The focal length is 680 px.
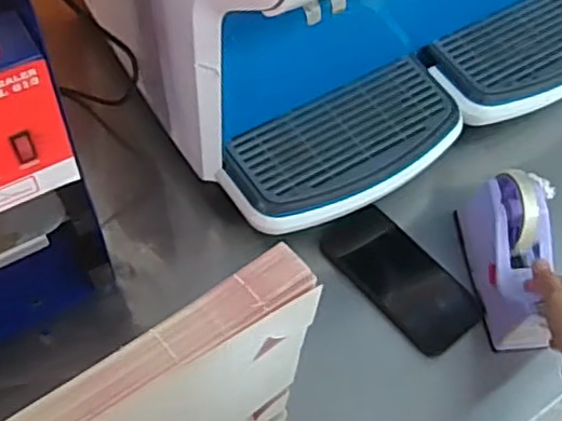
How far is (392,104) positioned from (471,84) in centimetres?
9.8

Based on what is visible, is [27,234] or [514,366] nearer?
[27,234]

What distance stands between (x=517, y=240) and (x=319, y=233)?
0.200 metres

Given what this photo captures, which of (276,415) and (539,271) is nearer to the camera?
(276,415)

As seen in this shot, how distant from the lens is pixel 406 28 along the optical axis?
30.93 inches

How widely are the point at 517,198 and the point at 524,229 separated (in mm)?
34

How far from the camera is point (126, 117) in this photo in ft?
2.648

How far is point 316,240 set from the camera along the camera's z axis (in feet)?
2.419

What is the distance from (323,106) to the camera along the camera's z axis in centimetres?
72.8

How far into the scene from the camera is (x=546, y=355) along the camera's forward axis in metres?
0.679

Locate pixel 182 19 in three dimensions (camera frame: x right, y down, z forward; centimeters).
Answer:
(-7.4, -14.2, 50.9)

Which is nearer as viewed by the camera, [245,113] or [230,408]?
[230,408]

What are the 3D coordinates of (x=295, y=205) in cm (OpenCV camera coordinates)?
(1.4, -0.5, 66.8)

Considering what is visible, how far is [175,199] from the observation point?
0.851 meters

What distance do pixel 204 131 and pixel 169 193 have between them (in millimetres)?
254

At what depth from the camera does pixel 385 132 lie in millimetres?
714

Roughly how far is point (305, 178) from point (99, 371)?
40.7 cm

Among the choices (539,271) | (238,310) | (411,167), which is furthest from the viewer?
(411,167)

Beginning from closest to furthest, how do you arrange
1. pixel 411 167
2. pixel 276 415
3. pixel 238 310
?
pixel 238 310 → pixel 276 415 → pixel 411 167

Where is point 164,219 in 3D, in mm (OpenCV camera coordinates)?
(-158, 12, 923)

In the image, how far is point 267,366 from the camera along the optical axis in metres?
0.546

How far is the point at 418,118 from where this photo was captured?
0.724 metres

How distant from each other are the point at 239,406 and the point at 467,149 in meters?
0.435
